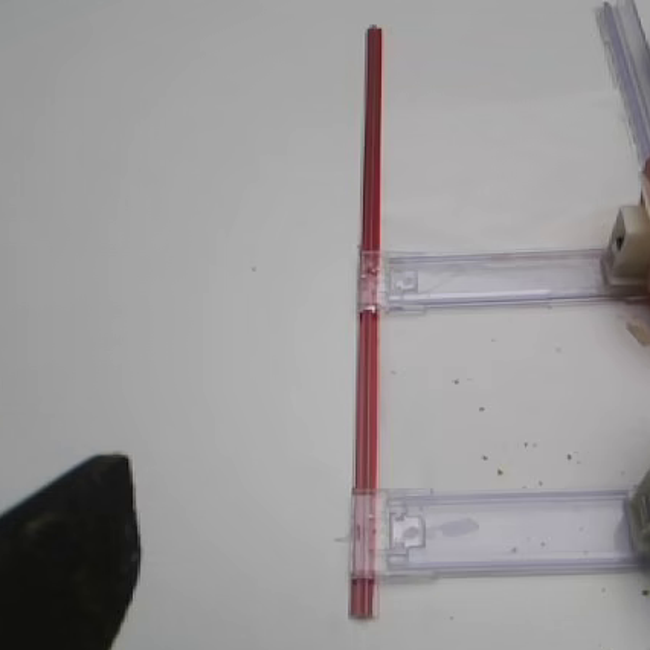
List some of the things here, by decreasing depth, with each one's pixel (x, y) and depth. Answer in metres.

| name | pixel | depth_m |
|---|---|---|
| clear plastic rail | [405, 283] | 0.409 |
| clear plastic rail | [418, 534] | 0.333 |
| red rod | [362, 600] | 0.319 |

